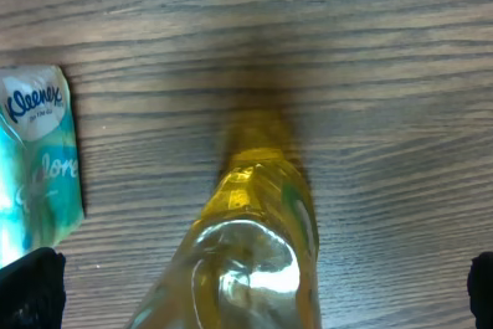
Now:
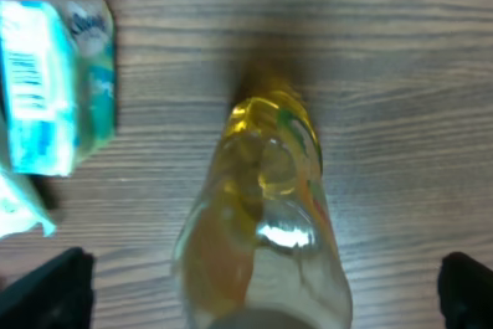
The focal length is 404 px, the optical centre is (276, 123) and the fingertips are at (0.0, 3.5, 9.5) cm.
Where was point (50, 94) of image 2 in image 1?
out of view
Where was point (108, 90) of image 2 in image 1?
[70, 169]
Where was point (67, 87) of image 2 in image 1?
[8, 181]
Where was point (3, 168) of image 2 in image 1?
out of view
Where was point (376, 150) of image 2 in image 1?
[390, 212]
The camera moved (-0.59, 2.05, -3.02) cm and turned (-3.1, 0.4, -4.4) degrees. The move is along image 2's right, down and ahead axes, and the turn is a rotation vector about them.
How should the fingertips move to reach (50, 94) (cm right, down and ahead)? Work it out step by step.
Match in image 1: out of view, so can't triangulate
Depth by eye ≈ 16.4 cm
Right of the camera = (x − centre x) × depth ÷ focal length = (50 − 276) × 16.4 ÷ 404 = -9.2 cm
Down from the camera = (y − centre y) × depth ÷ focal length = (94 − 123) × 16.4 ÷ 404 = -1.2 cm
From the fingertips = (right, down, depth) − fingertips = (-9.2, -1.2, 16.4) − (0.0, 3.5, 9.5) = (-9.2, -4.7, 6.9) cm
Would closing now pinch that exact spot? no
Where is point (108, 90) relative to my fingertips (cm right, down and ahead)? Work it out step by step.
Match in image 1: (70, 169)
Lens distortion: small
With the camera's turn undone = (70, 169) rotated by (3.1, -0.4, 4.4) degrees = (65, 131)
Shift in x = 65 − 108 = -43 px
Pixels from centre = 65 − 276 = -211 px
Depth = (focal length × move right − pixels from centre × move ahead) ÷ shift = (404 × (-0.59) − (-211) × (-3.02)) ÷ (-43) = (-238.36 − 637.22) ÷ (-43) = -875.58 ÷ (-43) = 20.4 cm
Right of the camera = (x − centre x) × depth ÷ focal length = (108 − 276) × 20.4 ÷ 404 = -8.5 cm
Down from the camera = (y − centre y) × depth ÷ focal length = (90 − 123) × 20.4 ÷ 404 = -1.7 cm
From the fingertips = (right, down, depth) − fingertips = (-8.5, -1.7, 20.4) − (0.0, 3.5, 9.5) = (-8.5, -5.2, 10.9) cm
Would closing now pinch that exact spot? no
